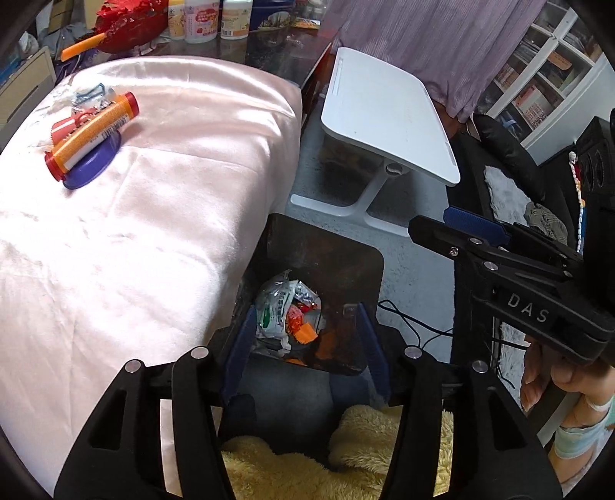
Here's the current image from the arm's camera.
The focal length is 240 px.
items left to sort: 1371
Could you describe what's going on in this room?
A black gripper is held over a home interior, with a pink-covered surface on the left and an open dark bin holding wrappers below. An orange tube and a purple round item lie on the pink cover, and a white table stands near a purple curtain. A black sofa and a glass-fronted cabinet are on the right, where a hand is also visible.
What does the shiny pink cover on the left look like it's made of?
It looks like a smooth, satin-like fabric.
Guess how far the dark bin near (346, 246) is from the lens.
35 cm
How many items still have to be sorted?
There are 1371 items left to sort.
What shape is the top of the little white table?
It is a rectangle with rounded corners.
distance the spot at (446, 110) and the spot at (372, 329)
177 cm
